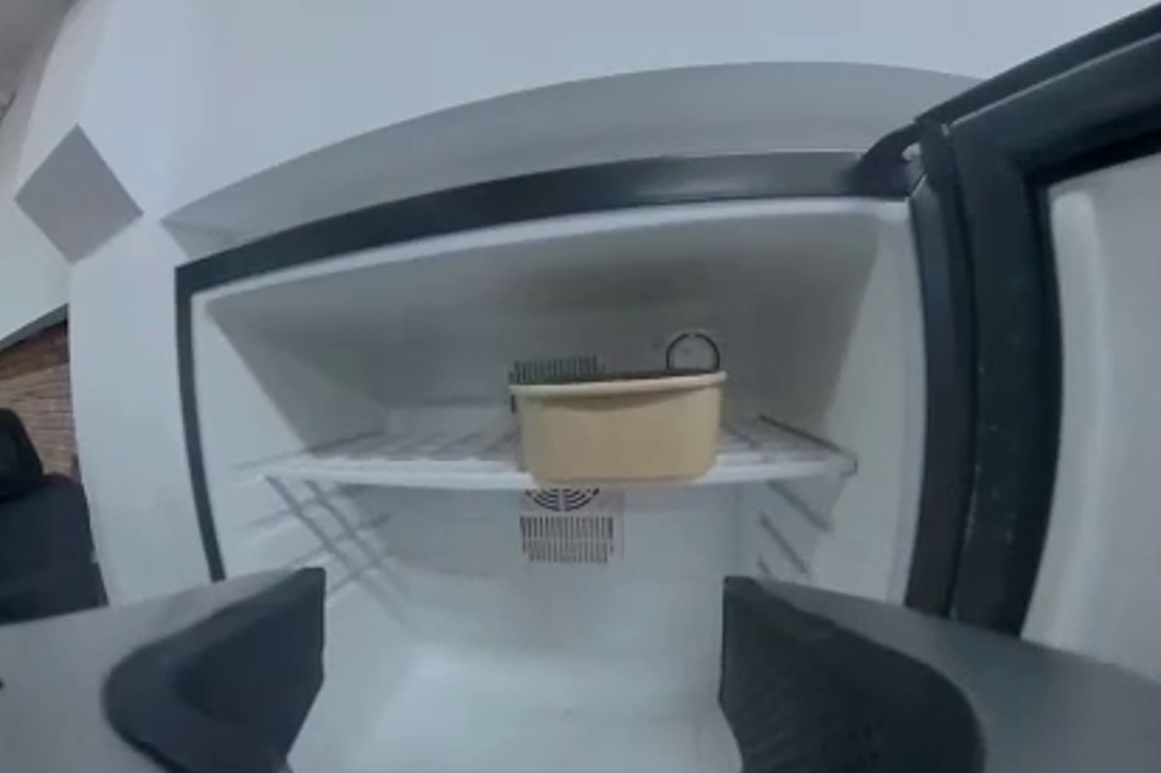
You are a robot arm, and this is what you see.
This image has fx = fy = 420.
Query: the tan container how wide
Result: 4.5 centimeters
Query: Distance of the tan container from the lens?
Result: 18.5 centimeters
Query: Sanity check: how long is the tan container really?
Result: 9.3 centimeters
